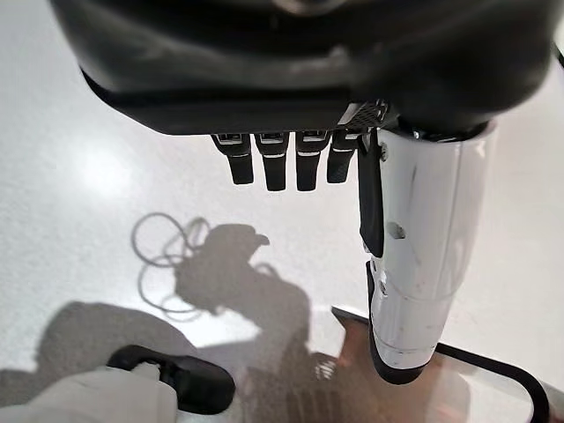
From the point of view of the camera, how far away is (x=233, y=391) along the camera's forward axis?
390 millimetres

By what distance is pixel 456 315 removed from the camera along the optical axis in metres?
0.555

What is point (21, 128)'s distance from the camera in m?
0.440

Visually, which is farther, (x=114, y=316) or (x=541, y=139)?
(x=541, y=139)

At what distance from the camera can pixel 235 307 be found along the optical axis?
44.5 cm

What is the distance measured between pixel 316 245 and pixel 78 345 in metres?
0.378

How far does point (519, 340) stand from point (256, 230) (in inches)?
23.02

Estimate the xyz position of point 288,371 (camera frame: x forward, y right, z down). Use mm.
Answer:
(438, -3, 254)

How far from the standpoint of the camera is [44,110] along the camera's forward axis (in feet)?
1.505

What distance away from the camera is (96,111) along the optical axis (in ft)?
1.586

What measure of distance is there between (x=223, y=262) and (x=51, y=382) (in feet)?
0.833

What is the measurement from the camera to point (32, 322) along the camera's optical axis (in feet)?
1.193

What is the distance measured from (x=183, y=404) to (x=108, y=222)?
27.4cm

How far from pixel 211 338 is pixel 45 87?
493 millimetres

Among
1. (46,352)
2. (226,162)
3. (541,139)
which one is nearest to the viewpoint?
(46,352)

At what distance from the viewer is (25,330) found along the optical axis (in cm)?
36.0

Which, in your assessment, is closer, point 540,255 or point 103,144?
point 103,144

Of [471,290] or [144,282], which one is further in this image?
[471,290]

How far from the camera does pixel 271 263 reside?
1.603 ft

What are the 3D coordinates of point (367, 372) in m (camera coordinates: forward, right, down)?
(0.478, 0.130, 0.279)

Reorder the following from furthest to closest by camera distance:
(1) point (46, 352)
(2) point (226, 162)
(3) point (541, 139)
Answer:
(3) point (541, 139) > (2) point (226, 162) > (1) point (46, 352)

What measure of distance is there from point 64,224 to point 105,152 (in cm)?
12.7

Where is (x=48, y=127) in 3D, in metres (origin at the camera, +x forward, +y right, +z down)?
(0.453, -0.385, -0.126)
